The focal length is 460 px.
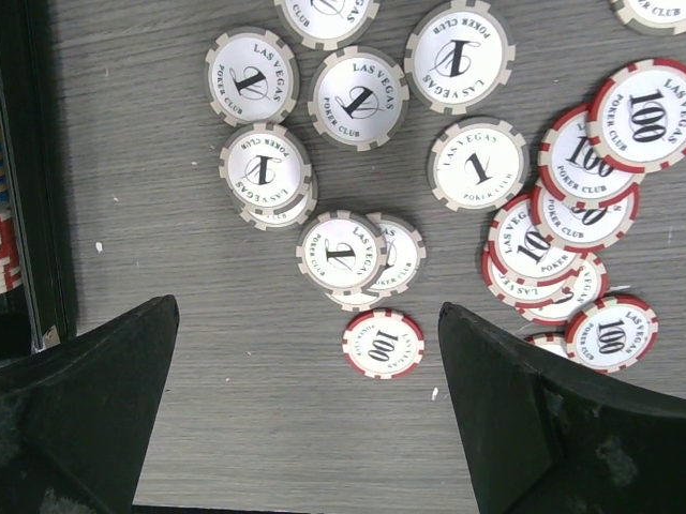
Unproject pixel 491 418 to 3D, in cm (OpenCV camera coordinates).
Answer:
(3.3, 3.6, 10.6)

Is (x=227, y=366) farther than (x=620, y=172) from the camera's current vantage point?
Yes

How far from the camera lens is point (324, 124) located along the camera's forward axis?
18.8 centimetres

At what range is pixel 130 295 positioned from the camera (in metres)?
0.235

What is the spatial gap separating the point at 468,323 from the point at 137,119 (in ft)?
0.533

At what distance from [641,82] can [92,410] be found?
7.89 inches

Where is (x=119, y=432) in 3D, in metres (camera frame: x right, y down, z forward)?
(-0.052, 0.041, 0.105)

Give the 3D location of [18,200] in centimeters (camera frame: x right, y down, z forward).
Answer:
(-13.2, -2.3, 17.9)

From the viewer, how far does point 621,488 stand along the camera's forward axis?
64mm

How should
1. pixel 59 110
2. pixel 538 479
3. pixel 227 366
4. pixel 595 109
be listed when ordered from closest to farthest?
pixel 538 479
pixel 595 109
pixel 59 110
pixel 227 366

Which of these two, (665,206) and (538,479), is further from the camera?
(665,206)

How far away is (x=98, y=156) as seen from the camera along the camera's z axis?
0.671 feet

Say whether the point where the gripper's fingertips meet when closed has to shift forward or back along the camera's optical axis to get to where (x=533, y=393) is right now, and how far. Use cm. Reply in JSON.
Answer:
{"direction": "back", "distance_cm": 6.3}

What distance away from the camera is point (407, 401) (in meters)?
0.247

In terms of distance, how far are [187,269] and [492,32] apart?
0.167 m

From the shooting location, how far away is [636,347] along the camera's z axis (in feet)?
0.713

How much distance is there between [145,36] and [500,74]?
5.52 inches

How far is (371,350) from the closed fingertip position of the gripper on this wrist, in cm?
9.2

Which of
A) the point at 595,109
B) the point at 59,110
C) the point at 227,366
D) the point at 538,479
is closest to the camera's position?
the point at 538,479

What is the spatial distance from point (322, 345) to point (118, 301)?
110mm

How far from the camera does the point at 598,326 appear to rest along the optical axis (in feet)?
0.695

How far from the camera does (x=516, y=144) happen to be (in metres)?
0.185

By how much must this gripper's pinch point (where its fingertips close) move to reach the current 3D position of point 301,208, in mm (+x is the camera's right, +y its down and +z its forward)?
(-6, -39, 55)

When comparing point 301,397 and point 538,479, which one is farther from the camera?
point 301,397

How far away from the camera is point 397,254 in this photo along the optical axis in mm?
206

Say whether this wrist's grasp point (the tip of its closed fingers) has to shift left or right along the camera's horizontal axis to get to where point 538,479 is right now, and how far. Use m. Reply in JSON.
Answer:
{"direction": "right", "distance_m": 0.048}

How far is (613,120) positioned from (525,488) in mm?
142
